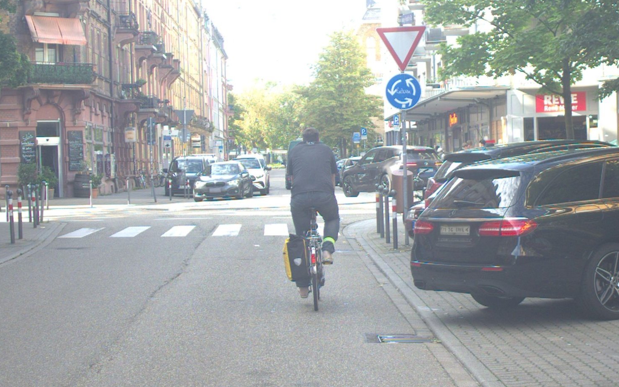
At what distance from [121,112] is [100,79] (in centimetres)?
1050

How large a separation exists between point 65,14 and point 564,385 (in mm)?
50639

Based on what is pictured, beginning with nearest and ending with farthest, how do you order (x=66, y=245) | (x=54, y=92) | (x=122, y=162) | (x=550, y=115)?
1. (x=66, y=245)
2. (x=550, y=115)
3. (x=54, y=92)
4. (x=122, y=162)

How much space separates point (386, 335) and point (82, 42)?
4685 centimetres

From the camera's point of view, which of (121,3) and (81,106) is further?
(121,3)

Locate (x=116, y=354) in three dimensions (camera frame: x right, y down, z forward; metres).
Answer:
(-1.51, 1.26, 11.34)

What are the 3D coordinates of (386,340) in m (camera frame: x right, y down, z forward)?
(0.67, 1.26, 12.44)

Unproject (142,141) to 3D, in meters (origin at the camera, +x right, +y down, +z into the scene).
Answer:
(-8.99, -2.81, 77.81)

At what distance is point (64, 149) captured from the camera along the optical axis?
67051 millimetres

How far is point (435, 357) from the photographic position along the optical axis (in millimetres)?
11163

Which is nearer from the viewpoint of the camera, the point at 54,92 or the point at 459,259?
the point at 459,259

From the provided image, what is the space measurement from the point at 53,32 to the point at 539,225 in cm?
4644

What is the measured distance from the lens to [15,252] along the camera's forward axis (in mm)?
23724

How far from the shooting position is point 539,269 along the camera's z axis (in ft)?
39.8

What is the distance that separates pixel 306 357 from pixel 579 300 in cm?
266

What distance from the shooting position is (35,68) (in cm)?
5284

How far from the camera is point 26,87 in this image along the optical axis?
56.9 meters

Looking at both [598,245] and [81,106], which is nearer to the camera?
[598,245]

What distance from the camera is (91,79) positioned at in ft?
190

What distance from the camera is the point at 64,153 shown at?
66701mm

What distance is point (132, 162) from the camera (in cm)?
7145

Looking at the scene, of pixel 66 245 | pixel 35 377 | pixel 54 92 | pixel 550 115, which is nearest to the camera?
pixel 35 377

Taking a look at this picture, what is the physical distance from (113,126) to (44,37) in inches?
351
